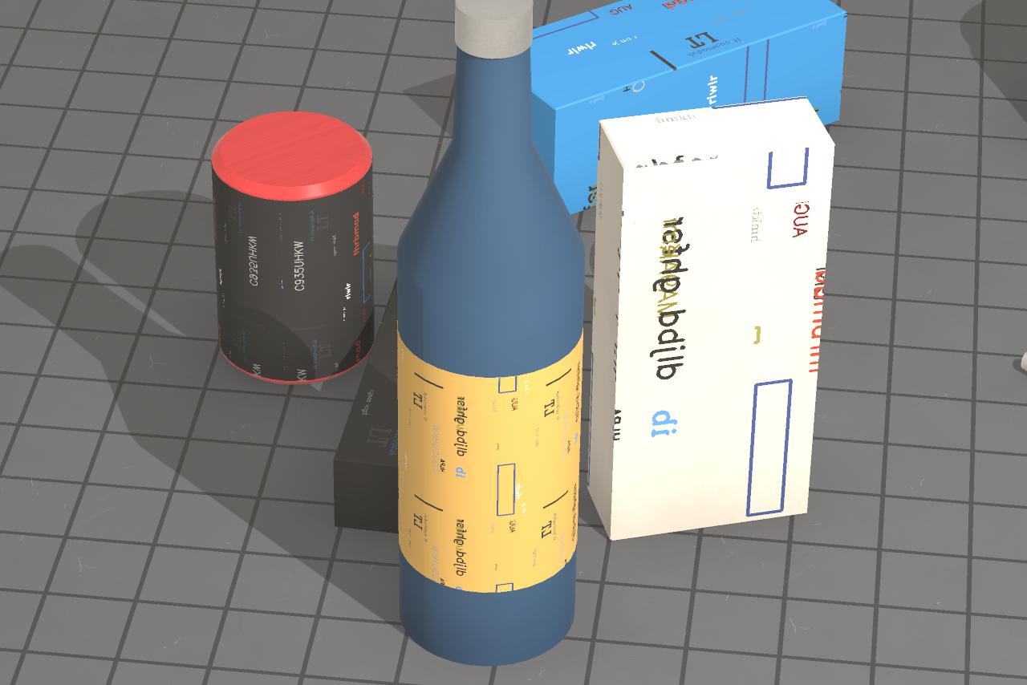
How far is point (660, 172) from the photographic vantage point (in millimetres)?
1496

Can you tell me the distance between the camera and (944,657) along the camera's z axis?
1.540m

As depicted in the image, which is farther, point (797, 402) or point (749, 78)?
point (749, 78)

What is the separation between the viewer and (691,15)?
1.855m

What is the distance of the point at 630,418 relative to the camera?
1.565m

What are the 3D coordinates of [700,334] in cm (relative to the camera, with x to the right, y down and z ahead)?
(8.0, -0.3, 154.9)

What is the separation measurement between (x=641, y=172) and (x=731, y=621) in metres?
0.205

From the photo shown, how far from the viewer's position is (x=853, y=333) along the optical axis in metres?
1.739

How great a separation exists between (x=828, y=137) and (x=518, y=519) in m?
0.206

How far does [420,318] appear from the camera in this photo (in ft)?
4.737

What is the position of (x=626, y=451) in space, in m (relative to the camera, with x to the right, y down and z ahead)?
(0.049, 0.048, 1.575)

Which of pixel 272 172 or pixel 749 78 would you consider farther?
pixel 749 78

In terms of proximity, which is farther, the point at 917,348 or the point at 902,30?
the point at 902,30

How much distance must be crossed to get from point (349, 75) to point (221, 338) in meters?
0.270

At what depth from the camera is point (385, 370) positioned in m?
1.641

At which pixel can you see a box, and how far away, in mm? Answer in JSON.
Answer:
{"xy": [707, 314], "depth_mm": 1544}

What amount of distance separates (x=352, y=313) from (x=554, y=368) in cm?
24.8

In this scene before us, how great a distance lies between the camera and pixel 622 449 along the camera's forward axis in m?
1.574
